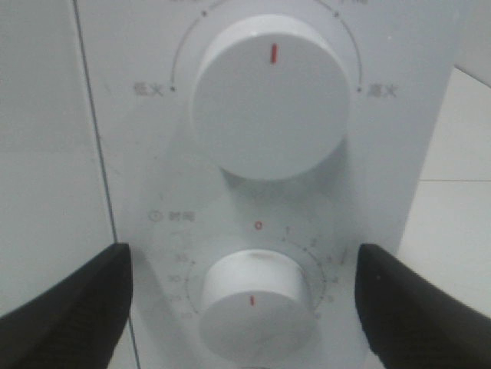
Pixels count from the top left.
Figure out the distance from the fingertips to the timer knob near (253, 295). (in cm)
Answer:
0.8
